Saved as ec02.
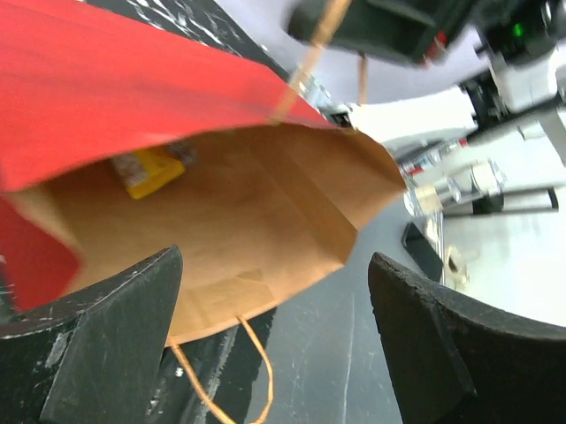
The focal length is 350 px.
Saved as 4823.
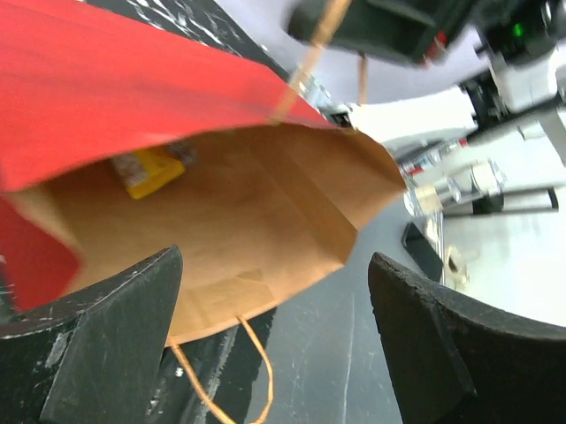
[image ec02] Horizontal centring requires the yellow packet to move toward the right.
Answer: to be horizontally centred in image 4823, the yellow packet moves right.
